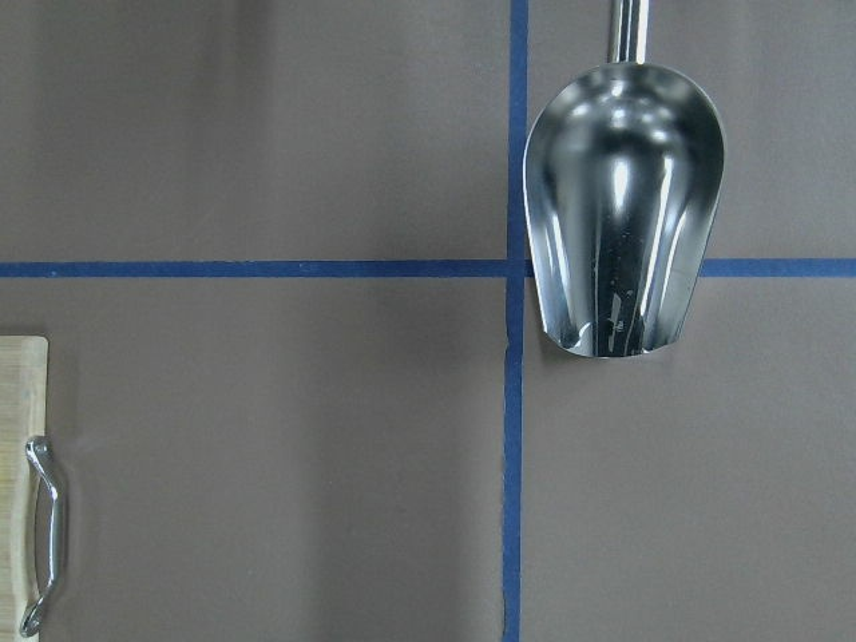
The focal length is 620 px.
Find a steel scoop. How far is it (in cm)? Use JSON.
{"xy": [623, 213], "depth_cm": 31.3}
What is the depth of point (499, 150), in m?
0.355
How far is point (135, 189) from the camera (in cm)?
38.5
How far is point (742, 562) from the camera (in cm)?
32.8
